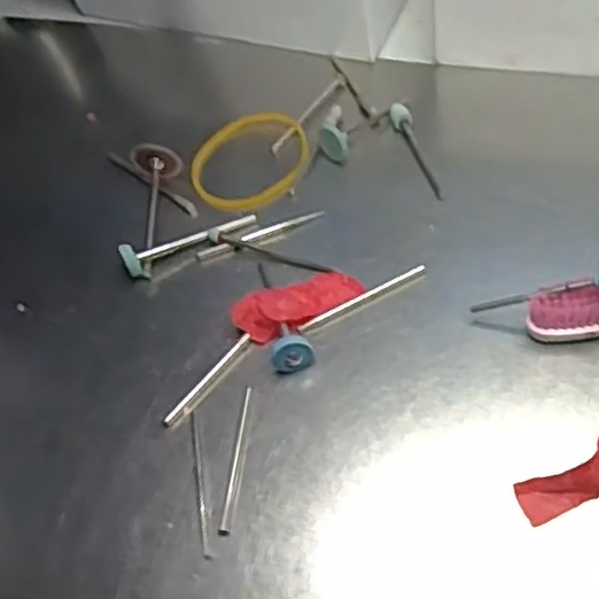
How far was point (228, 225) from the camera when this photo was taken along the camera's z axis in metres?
0.252

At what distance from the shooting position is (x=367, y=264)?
23.3 cm

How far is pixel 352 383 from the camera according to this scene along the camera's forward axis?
8.18 inches

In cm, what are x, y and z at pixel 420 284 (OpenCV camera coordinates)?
(3.9, -0.4, 22.5)

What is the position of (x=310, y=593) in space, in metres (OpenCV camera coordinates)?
(0.002, 0.074, 0.171)

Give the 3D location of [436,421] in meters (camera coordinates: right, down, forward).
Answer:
(0.039, 0.035, 0.195)

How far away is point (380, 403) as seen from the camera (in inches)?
7.97

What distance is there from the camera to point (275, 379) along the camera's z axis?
0.214 meters

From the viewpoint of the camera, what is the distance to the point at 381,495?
0.184 m

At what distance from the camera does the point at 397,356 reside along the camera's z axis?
21.0 centimetres

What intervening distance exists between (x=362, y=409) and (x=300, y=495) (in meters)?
0.031

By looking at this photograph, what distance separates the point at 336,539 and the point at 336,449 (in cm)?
2.7

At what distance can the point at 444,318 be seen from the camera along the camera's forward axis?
215 millimetres

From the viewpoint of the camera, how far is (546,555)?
16.3 centimetres

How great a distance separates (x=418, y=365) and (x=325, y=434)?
0.112 ft
